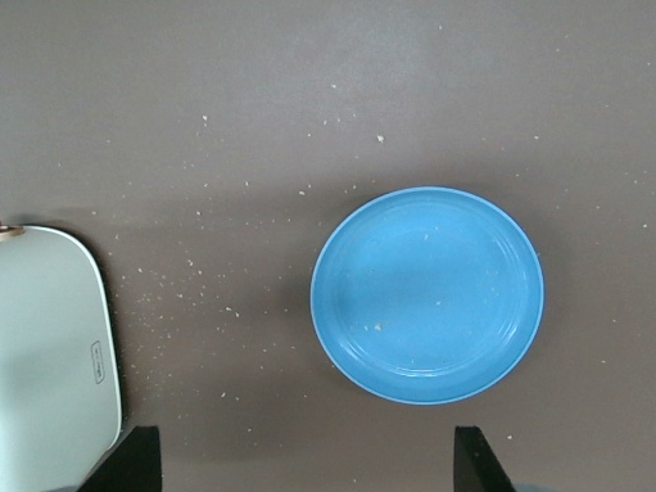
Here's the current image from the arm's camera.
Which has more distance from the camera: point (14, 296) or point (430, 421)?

point (430, 421)

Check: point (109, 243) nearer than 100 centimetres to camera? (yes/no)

yes

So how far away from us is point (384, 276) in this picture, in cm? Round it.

44

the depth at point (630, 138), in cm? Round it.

40

